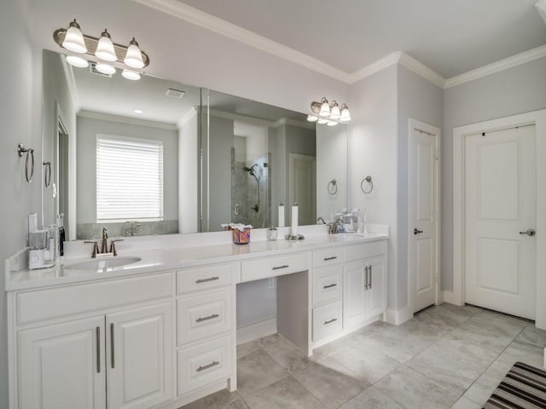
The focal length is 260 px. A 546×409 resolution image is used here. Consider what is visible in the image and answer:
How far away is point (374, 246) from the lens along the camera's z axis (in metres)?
2.61

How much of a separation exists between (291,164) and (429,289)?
2225 mm

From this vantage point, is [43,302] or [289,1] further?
[289,1]

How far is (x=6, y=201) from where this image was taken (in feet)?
3.80

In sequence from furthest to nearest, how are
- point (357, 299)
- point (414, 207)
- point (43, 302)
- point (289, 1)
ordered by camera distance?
point (414, 207), point (357, 299), point (289, 1), point (43, 302)

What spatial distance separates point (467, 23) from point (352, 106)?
47.6 inches

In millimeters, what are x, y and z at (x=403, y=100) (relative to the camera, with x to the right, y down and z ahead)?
(1371, -1092, 2760)

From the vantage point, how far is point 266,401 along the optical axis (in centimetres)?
164

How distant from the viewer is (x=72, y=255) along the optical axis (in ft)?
5.40

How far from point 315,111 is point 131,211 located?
205 centimetres

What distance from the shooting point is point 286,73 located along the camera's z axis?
8.58ft

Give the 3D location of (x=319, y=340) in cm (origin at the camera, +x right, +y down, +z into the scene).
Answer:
(39, 115, 221)

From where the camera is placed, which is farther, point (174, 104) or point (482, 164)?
point (482, 164)

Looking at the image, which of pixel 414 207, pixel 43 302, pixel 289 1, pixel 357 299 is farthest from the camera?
pixel 414 207

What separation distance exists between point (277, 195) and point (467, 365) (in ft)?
6.65

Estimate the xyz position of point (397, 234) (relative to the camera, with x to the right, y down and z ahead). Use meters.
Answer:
(1.28, 0.31, 2.70)

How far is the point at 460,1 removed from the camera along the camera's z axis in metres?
1.97

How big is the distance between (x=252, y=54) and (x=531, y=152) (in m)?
2.99

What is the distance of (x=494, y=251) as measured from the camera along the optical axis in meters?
2.99

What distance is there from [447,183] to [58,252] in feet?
12.8

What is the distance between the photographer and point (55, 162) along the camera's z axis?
5.32 ft

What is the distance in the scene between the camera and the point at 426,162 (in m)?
3.05

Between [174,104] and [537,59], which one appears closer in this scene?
[174,104]
